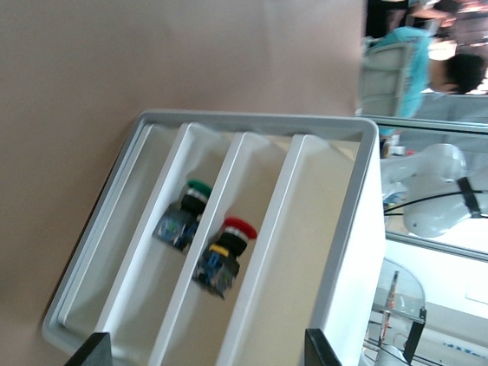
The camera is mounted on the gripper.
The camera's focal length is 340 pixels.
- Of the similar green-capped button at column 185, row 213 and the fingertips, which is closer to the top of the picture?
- The similar green-capped button at column 185, row 213.
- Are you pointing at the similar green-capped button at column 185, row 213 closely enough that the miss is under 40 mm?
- No
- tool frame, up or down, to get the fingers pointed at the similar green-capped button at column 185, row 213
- Up.
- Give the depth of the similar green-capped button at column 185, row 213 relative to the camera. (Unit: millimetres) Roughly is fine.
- 365 mm.
